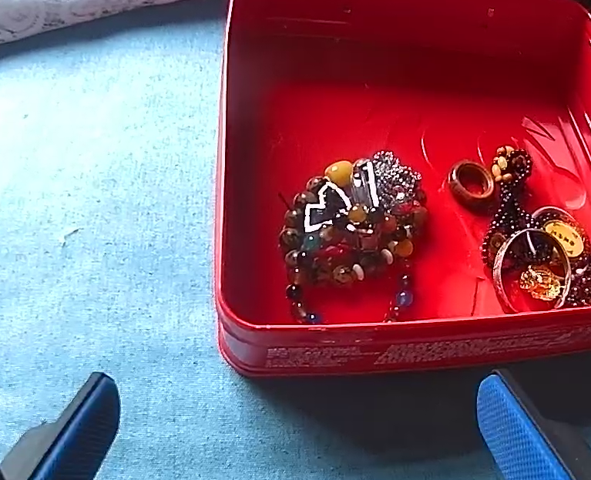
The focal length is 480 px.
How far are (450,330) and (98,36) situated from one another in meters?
0.297

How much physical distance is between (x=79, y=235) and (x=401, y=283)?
16.2 centimetres

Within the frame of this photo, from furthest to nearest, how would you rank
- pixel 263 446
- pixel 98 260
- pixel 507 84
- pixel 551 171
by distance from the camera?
pixel 507 84 → pixel 551 171 → pixel 98 260 → pixel 263 446

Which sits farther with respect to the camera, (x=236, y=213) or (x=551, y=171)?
(x=551, y=171)

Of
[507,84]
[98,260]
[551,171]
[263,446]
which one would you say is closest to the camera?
[263,446]

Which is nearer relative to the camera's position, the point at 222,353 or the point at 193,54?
the point at 222,353

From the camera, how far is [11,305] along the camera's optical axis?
0.201m

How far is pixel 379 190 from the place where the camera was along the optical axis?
22.8 cm

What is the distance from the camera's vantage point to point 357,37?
1.001 ft

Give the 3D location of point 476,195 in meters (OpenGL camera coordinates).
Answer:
(0.100, 0.025, -0.248)

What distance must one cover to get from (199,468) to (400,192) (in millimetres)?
159

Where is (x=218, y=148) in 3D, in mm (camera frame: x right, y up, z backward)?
(-28, 34, -170)

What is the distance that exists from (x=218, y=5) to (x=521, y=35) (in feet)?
0.737

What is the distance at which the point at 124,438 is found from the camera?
18.0cm

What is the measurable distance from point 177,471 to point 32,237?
138 millimetres

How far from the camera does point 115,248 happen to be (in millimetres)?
221

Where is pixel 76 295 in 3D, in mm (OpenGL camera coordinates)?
(-104, -26, -207)

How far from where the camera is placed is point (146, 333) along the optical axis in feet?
0.669

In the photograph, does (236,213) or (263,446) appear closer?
(263,446)

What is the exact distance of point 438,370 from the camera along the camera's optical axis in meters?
0.208

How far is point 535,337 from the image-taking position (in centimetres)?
17.3

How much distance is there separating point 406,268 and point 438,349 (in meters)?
0.064

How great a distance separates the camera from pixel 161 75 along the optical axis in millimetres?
279
